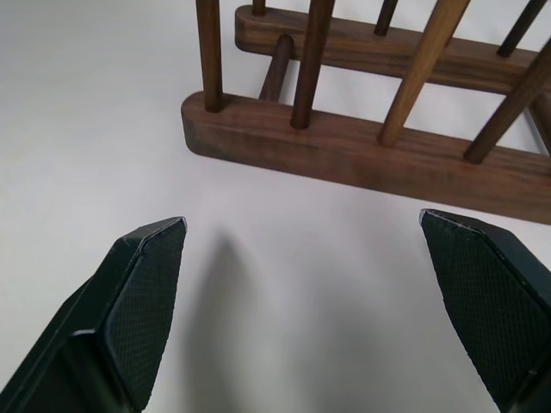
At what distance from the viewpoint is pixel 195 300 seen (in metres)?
0.113

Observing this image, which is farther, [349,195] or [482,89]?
[482,89]

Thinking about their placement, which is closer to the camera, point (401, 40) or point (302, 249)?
point (302, 249)

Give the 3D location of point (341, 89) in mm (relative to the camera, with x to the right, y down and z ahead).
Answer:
(41, -68, 197)

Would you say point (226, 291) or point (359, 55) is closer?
point (226, 291)

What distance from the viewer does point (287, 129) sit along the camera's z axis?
5.68 inches

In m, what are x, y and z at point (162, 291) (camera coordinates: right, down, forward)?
(-0.026, 0.020, 0.080)

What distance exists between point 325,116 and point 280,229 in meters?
0.056

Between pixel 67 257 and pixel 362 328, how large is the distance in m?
0.104

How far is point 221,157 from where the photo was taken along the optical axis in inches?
6.04

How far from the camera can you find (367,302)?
11.6 centimetres

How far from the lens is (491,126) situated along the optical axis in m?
0.128

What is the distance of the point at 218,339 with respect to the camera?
0.348ft

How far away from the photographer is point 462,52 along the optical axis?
200 mm

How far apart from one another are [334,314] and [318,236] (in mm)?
31

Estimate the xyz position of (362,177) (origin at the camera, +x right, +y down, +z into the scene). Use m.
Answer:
(0.039, -0.012, 0.147)

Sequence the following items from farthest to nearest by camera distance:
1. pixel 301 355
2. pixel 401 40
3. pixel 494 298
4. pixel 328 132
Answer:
1. pixel 401 40
2. pixel 328 132
3. pixel 301 355
4. pixel 494 298

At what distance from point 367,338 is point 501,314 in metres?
0.048

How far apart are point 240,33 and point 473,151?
14.8cm

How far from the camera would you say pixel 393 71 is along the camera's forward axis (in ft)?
0.681

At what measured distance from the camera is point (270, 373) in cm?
10.1

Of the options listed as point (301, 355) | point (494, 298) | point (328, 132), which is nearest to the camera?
point (494, 298)

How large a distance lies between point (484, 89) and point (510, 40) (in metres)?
0.029
